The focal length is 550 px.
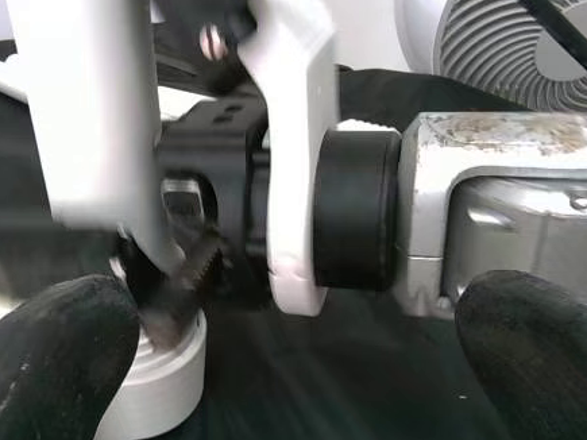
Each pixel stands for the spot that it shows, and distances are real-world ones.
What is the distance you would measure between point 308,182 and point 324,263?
21 mm

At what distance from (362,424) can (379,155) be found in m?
0.100

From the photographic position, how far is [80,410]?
72 millimetres

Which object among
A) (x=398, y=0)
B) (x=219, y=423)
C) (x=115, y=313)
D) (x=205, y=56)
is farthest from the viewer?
(x=398, y=0)

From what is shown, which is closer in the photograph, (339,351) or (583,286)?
(583,286)

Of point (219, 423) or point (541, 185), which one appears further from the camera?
point (219, 423)

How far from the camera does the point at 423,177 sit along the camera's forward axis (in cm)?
13.5

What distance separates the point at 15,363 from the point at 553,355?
0.228 feet

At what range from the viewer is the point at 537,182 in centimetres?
13.4

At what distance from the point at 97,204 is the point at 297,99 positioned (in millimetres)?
64

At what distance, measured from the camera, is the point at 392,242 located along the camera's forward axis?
145 mm

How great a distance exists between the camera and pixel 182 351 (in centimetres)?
16.2

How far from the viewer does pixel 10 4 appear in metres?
0.136

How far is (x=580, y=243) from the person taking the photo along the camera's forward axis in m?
0.132

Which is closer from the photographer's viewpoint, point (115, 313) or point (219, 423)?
point (115, 313)

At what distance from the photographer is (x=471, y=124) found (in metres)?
0.144

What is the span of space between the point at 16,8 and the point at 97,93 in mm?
28

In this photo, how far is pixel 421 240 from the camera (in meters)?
0.141

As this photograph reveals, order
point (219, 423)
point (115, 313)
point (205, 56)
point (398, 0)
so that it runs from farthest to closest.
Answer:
point (398, 0) > point (219, 423) > point (205, 56) > point (115, 313)

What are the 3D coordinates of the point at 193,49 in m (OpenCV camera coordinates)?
(-0.023, -0.038, 0.124)

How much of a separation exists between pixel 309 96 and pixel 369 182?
2.7 centimetres

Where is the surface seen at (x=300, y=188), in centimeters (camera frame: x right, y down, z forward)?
(0.1, -0.8, 13.7)

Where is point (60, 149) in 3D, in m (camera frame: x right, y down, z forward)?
(-0.064, -0.020, 0.147)
